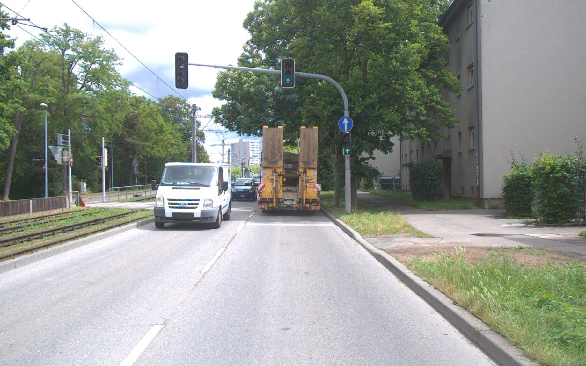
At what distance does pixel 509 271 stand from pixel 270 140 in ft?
46.6

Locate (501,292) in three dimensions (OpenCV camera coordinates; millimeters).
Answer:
(2316, 1156, 5702)

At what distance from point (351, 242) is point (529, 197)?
965 cm

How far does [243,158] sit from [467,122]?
184 feet

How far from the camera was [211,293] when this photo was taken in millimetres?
6903

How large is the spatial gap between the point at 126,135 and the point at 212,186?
162 feet

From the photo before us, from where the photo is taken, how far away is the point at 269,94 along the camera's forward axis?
27.1 meters

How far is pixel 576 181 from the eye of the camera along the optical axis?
52.4ft

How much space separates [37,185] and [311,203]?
43.8 metres

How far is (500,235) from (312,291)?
8463 mm

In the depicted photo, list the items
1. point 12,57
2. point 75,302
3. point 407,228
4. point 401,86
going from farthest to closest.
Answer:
point 12,57 → point 401,86 → point 407,228 → point 75,302

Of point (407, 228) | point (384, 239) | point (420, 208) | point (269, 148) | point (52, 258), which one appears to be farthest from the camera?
point (420, 208)

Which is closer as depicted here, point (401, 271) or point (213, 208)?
point (401, 271)

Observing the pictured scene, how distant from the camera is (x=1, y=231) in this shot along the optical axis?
51.5 feet

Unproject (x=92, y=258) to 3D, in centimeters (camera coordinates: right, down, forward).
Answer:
(-382, 137, 982)

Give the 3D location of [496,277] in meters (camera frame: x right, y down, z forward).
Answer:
(2.40, 1.06, 6.07)

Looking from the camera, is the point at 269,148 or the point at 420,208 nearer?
the point at 269,148

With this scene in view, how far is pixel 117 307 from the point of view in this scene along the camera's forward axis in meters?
6.19

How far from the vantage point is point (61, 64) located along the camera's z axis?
49.4 meters

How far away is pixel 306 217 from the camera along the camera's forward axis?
65.9 ft

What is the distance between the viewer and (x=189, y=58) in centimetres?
1973

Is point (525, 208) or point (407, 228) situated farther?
point (525, 208)

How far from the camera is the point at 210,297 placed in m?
6.72
